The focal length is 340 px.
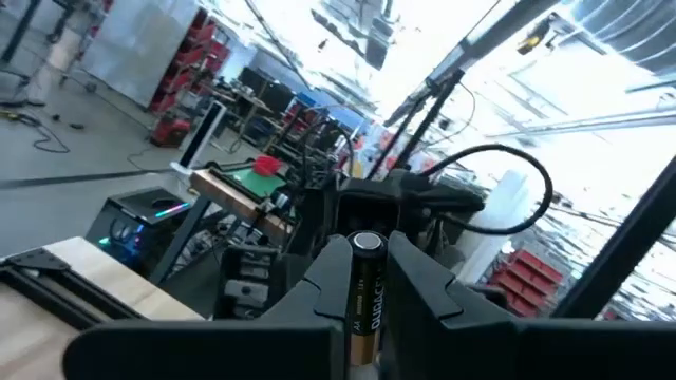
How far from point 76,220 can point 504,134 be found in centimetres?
477.1

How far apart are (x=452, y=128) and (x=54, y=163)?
14.467 ft

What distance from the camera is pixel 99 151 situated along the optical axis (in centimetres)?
315.7

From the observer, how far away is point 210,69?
15.413 ft

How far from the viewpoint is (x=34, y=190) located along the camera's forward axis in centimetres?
215.9

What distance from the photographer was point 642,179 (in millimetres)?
3501

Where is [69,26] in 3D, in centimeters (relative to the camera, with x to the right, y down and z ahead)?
(-286.5, -175.4, 358.0)

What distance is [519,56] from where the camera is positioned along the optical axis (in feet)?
11.207

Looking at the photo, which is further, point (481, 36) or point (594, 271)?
point (481, 36)

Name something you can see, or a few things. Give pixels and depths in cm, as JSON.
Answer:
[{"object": "dark battery", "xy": [363, 290], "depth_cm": 10.1}]

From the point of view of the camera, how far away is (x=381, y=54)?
483.7 cm

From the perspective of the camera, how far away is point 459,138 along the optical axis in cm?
483.2

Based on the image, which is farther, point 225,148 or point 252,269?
point 225,148

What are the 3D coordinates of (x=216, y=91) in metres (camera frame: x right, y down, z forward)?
(-1.798, -1.469, 4.935)

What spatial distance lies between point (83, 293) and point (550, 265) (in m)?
5.870

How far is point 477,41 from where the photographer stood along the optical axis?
7.292 feet

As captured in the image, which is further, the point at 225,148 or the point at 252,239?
the point at 225,148

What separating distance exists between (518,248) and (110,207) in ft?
17.657
